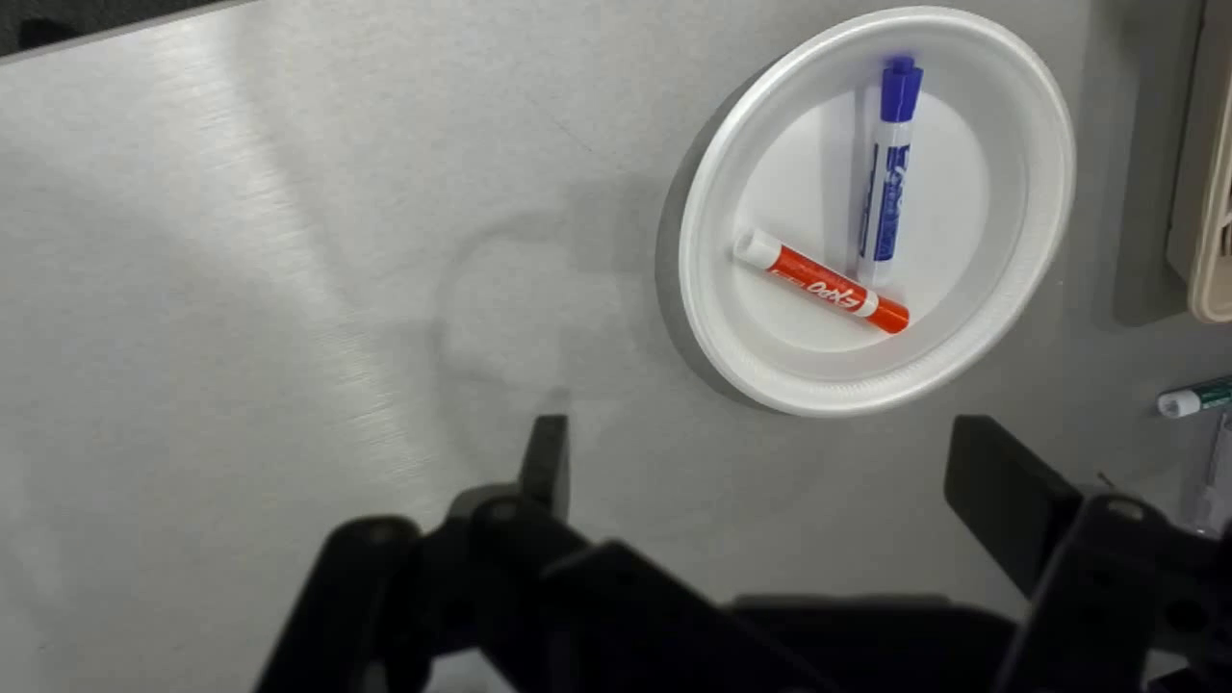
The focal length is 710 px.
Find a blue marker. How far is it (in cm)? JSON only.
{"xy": [900, 75], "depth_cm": 33.6}
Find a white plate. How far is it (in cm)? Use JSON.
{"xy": [802, 357], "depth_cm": 42.7}
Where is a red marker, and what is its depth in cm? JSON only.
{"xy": [763, 251], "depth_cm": 37.5}
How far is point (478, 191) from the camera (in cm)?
34.9
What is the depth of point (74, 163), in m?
0.307
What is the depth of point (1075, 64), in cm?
38.2
